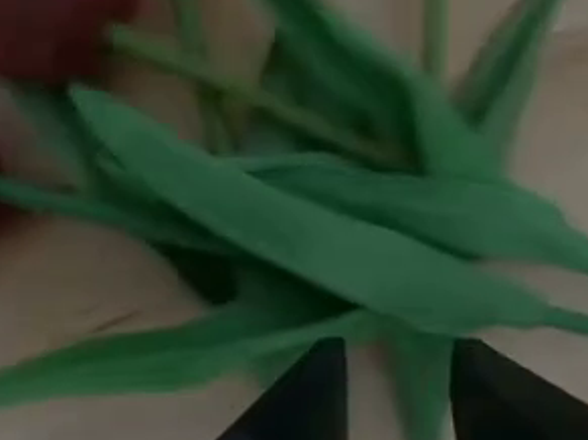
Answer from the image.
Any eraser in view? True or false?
False.
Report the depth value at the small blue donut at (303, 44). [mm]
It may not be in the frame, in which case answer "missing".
missing
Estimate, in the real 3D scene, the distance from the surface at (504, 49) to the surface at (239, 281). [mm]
80 mm.
